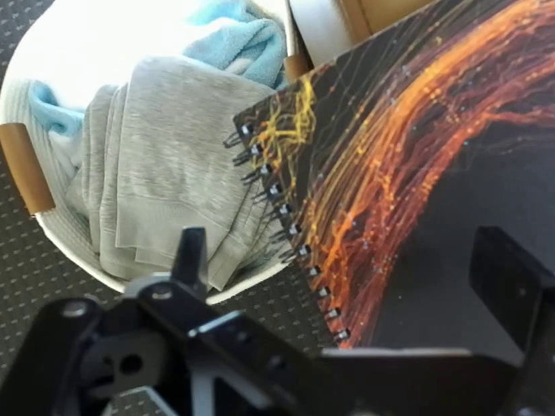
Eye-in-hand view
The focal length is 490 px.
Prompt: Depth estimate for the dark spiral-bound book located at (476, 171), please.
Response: It's roughly 17.1 cm from the lens.

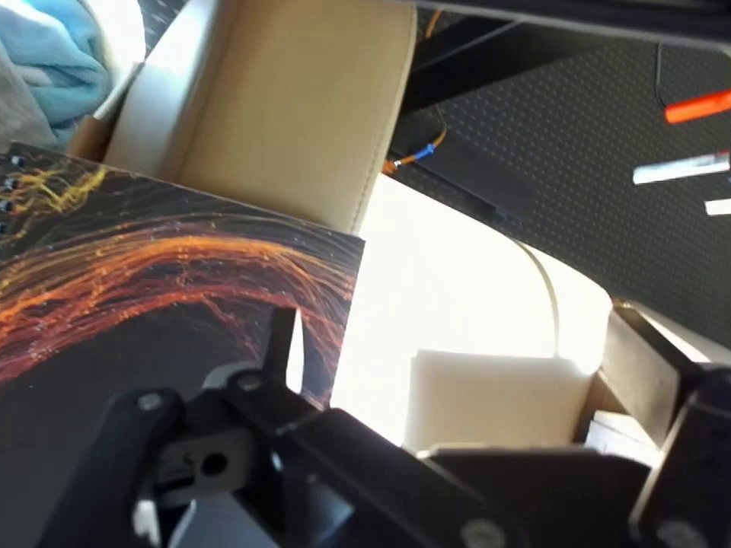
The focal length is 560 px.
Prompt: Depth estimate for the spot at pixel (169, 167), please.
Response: It's roughly 23.4 cm from the lens.

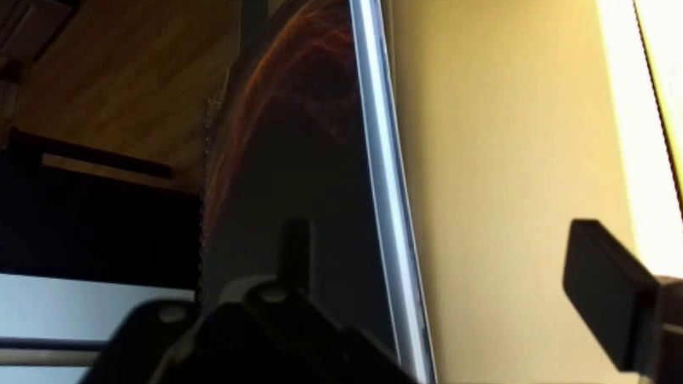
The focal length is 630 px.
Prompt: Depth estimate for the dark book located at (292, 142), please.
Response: It's roughly 28.4 cm from the lens.

